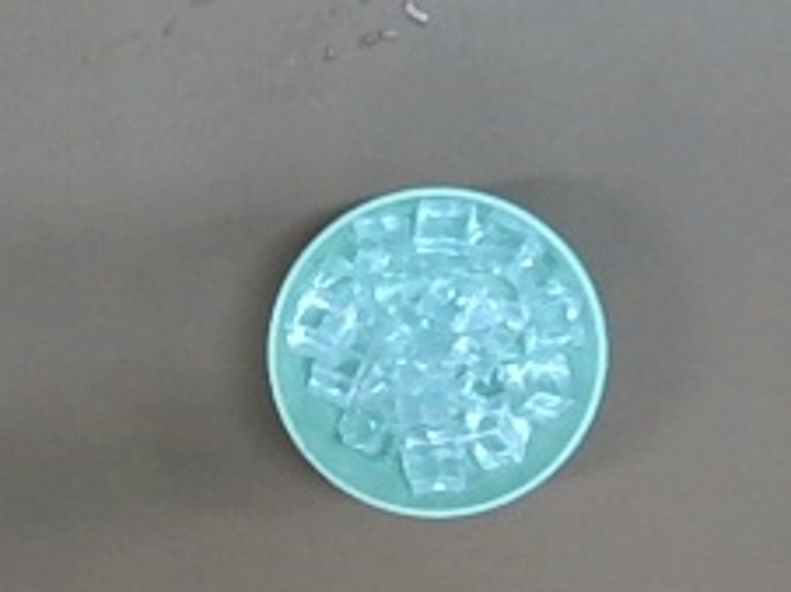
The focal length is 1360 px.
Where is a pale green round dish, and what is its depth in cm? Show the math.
Pixel: (435, 352)
Endpoints: (267, 352), (607, 352)
Span in pixels = 607 - 267 = 340 px
Physical span ≈ 13.6 cm
Depth = focal length × physical span / span in pixels = 1360 × 13.6 / 340 = 54.4 cm
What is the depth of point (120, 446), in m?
0.600
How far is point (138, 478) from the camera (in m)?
0.602
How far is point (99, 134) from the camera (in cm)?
57.9
